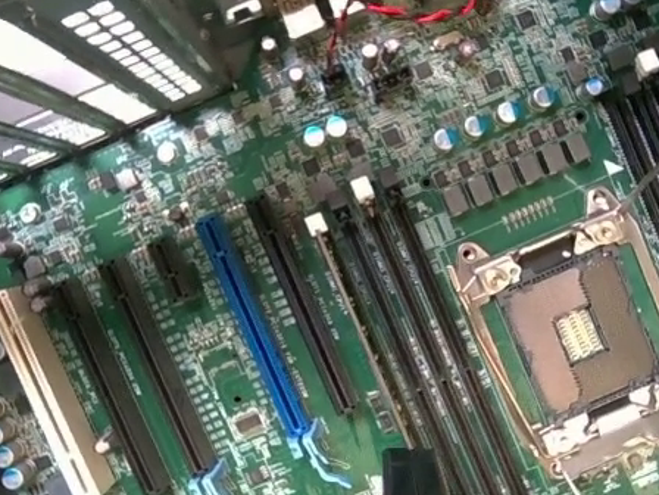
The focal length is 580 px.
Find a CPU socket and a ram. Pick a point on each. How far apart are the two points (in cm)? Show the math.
CPU socket: pixel (581, 335), depth ≈ 23.2 cm
Ram: pixel (362, 329), depth ≈ 22.9 cm
Offset in the image plane ≈ 8.8 cm
Depth offset = 23.2 - 22.9 = 0.3 cm
Total distance = √(offset in the image plane² + depth offset²) = √(8.8² + 0.3²) = 8.8 cm
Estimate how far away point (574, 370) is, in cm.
23.1
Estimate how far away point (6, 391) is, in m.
0.224
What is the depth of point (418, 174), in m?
0.230
